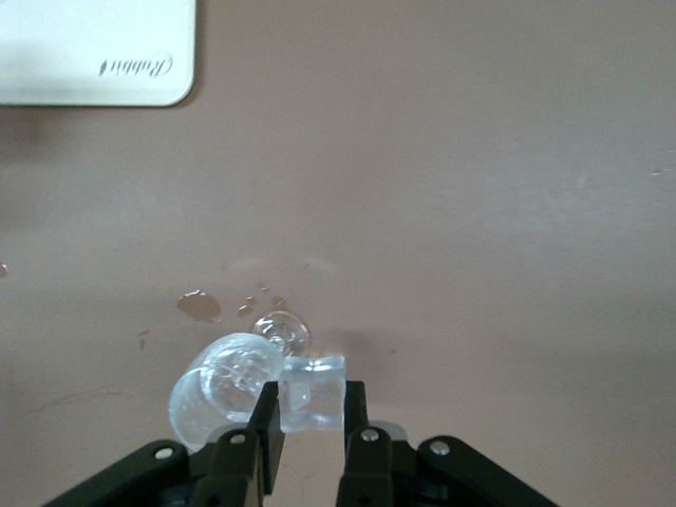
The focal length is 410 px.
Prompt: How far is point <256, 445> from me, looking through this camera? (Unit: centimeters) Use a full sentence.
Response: Measured from the camera, point <256, 445> is 11.4cm away.

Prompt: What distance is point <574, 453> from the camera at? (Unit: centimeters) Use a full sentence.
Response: The camera is separated from point <574, 453> by 44.3cm.

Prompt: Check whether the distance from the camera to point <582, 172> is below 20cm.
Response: Nope

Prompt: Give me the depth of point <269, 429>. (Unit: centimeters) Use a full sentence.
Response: From the viewpoint of this photo, point <269, 429> is 12.8cm away.

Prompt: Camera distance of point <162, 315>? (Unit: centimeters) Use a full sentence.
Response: From the viewpoint of this photo, point <162, 315> is 47.5cm away.

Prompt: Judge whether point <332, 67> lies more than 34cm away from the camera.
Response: Yep

